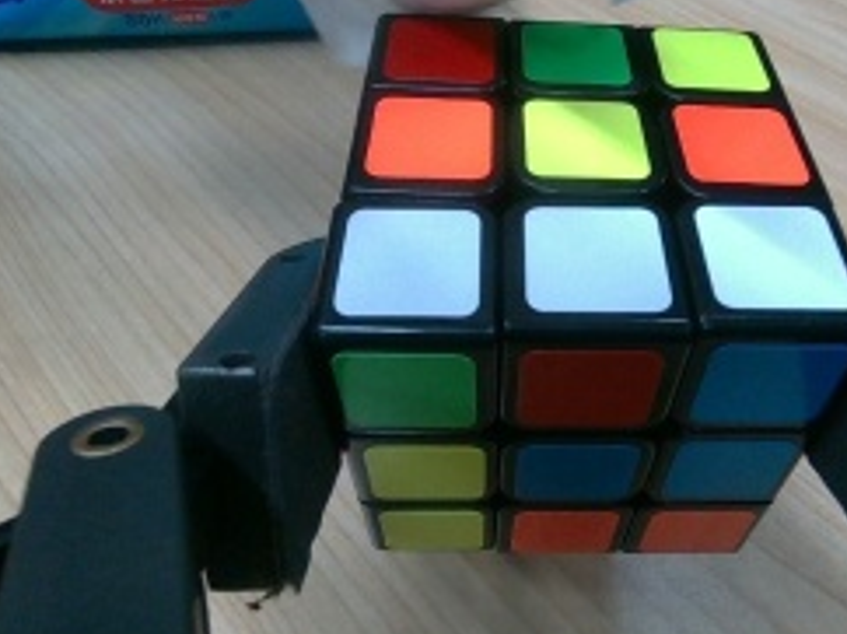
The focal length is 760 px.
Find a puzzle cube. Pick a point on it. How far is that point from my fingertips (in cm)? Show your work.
Where the fingertips would meet: pixel (552, 303), depth ≈ 11.2 cm
Puzzle cube: pixel (593, 274), depth ≈ 7.6 cm
Ahead = object depth - fingertip depth = 7.6 - 11.2 = -3.6 cm
Right of the fingertips ≈ 0.1 cm
Down from the fingertips ≈ -0.5 cm
Distance = √(ahead² + right² + down²) = √((-3.6)² + 0.1² + (-0.5)²) = 3.6 cm
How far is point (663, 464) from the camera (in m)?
0.089
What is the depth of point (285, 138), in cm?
24.4
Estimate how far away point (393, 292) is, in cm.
7.5
